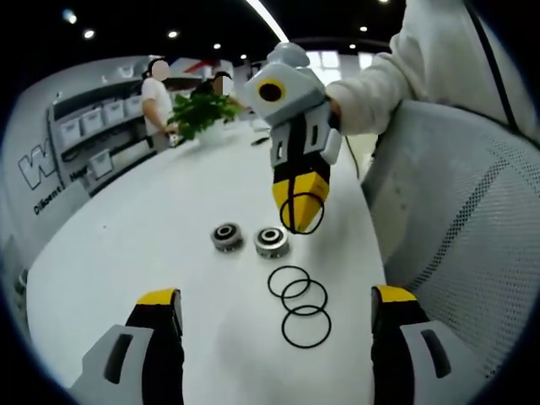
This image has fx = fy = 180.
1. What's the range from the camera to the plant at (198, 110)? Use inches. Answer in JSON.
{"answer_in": 26.1}
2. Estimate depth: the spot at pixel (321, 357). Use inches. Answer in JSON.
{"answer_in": 4.1}
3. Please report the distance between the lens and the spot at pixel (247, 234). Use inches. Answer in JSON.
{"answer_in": 9.7}
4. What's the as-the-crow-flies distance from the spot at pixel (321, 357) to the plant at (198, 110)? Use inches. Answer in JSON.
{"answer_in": 34.2}
